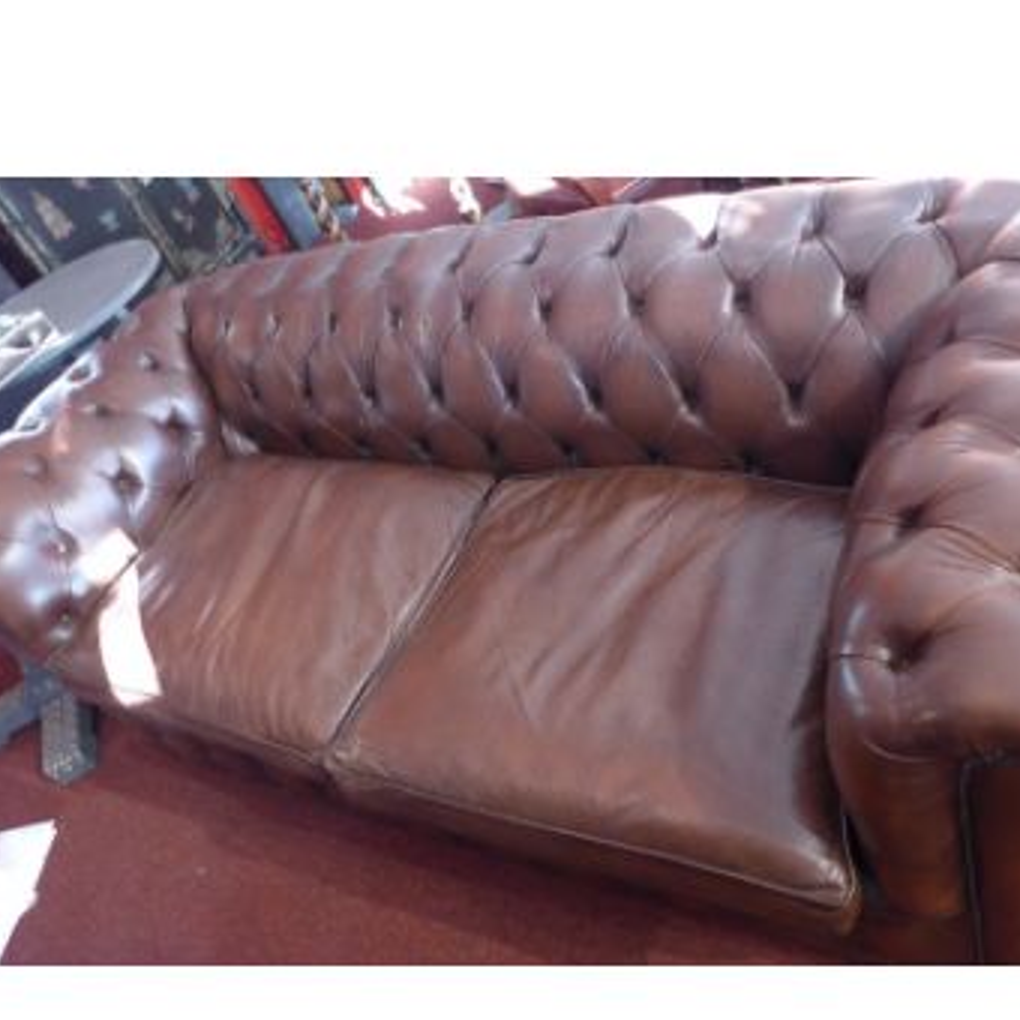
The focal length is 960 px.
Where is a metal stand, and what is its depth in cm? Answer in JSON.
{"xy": [31, 709], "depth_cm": 247.7}
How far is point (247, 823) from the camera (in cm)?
208.8
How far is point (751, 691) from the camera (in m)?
1.371
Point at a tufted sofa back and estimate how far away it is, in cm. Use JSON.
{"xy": [601, 331], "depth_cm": 169.1}
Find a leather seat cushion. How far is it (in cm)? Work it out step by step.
Position in the image: (628, 685)
Edges: (382, 673), (820, 697)
Span in pixels = √((820 − 382)² + (697 − 673)²) = 439 px
True span ≈ 67.5 cm
Distance = focal length × true span / span in pixels = 960 × 67.5 / 439 = 147.6 cm
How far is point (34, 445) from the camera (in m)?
2.107
